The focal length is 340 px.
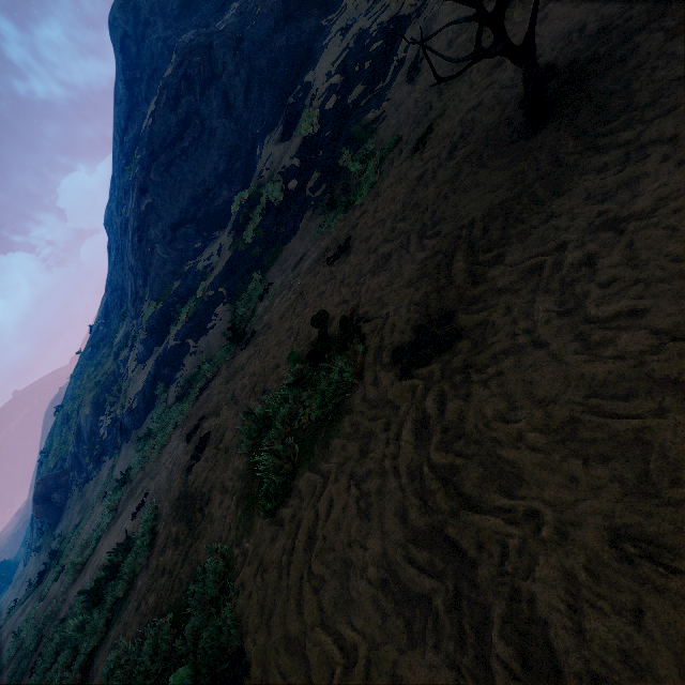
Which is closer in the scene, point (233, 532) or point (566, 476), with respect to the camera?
point (566, 476)

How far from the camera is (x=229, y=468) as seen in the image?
558 centimetres

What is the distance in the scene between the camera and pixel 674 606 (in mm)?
1234

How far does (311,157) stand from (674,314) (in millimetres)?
13068

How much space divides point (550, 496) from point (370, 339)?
2681mm

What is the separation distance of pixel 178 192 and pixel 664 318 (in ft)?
77.7

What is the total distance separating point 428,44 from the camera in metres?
9.34

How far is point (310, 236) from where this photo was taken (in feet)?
37.3

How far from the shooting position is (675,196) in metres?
2.11

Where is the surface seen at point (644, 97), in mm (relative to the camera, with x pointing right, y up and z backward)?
(2467, 1996, -2795)

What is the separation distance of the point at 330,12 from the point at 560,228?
1765cm

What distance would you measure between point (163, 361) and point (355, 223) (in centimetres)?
1356

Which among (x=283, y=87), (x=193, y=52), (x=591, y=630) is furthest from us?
(x=193, y=52)

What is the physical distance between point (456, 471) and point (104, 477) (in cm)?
2486

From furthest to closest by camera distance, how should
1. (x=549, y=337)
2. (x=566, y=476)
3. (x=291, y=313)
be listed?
(x=291, y=313) > (x=549, y=337) > (x=566, y=476)

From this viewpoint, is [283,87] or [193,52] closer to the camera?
[283,87]

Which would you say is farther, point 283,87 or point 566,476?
point 283,87

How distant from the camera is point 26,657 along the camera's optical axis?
996 cm

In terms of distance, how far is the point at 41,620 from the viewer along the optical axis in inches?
434

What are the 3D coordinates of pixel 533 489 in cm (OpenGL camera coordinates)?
(102, -79, -183)

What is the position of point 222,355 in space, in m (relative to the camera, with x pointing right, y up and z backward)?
(-4.05, -0.45, -11.53)

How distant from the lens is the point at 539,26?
534 centimetres

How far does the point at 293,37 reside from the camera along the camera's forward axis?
15141 millimetres
